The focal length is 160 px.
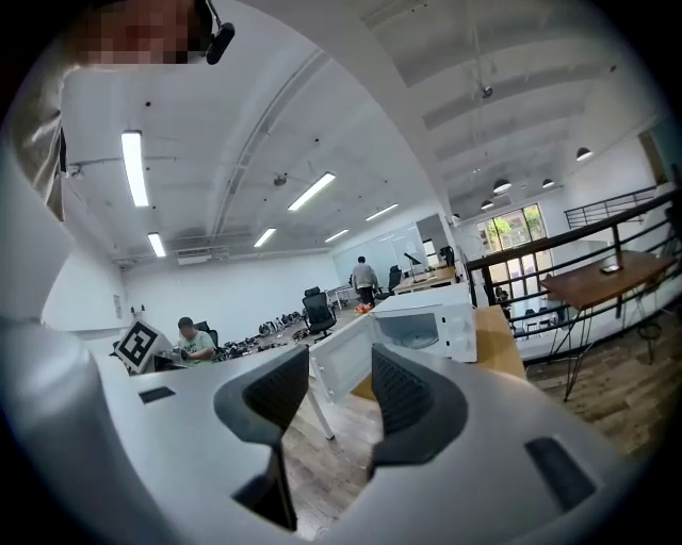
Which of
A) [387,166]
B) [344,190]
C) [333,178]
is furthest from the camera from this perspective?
[344,190]

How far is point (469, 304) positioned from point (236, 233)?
578.6 centimetres

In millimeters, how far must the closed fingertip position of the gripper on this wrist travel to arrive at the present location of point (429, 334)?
800

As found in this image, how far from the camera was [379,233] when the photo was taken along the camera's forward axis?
19.028 feet

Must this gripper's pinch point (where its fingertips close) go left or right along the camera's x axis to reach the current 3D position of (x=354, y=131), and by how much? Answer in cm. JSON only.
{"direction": "right", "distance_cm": 23.2}

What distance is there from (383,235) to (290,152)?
4.182 metres

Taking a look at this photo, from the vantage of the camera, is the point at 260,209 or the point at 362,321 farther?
the point at 260,209

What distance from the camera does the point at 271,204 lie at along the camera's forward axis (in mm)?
3895

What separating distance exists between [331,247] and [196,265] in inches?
195.81

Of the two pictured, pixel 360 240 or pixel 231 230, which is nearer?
pixel 231 230

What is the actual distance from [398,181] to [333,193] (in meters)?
1.959

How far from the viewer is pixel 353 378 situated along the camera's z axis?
579mm

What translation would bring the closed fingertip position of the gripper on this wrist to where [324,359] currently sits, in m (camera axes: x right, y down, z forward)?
(-0.053, 0.262, 0.411)

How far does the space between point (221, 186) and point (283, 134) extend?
1.543m

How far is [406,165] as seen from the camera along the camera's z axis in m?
3.557

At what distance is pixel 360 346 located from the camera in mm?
654

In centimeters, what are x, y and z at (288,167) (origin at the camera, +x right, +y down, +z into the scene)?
(-108.1, -206.1, 284.2)

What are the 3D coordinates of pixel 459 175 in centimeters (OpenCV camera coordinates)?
(367.2, -294.0, 390.5)

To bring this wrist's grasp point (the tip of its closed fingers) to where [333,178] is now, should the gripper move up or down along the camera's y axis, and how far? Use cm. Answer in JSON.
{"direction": "up", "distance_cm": 155.3}

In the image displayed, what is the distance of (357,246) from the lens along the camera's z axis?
6.208 metres

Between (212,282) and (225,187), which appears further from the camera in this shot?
(212,282)

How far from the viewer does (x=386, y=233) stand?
5680mm

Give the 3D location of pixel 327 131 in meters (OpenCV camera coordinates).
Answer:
(-0.241, -2.363, 2.242)

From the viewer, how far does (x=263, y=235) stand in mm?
4019

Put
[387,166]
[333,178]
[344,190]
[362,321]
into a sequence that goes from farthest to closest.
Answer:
[344,190] → [387,166] → [333,178] → [362,321]

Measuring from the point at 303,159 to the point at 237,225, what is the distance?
2937mm

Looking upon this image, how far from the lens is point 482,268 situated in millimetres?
1079
